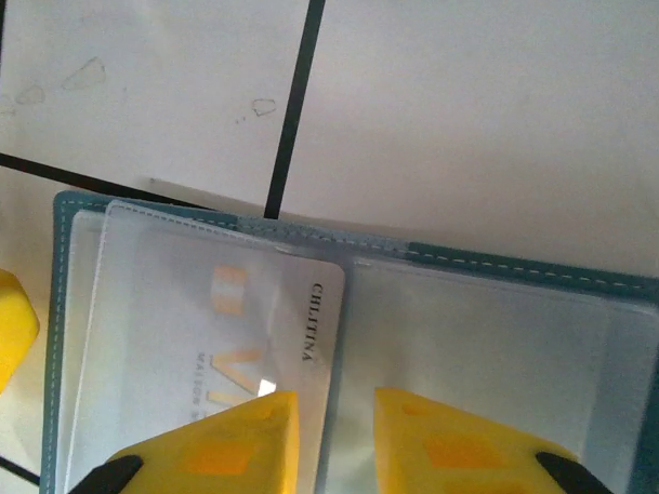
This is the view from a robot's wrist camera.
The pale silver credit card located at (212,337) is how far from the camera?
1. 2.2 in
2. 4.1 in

2

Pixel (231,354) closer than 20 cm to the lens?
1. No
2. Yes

2

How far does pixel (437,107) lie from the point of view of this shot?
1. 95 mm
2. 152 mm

1

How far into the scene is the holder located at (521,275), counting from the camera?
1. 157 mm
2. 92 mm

2

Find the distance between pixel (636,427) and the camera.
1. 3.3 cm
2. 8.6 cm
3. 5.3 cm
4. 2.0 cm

2

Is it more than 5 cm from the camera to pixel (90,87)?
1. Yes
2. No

1

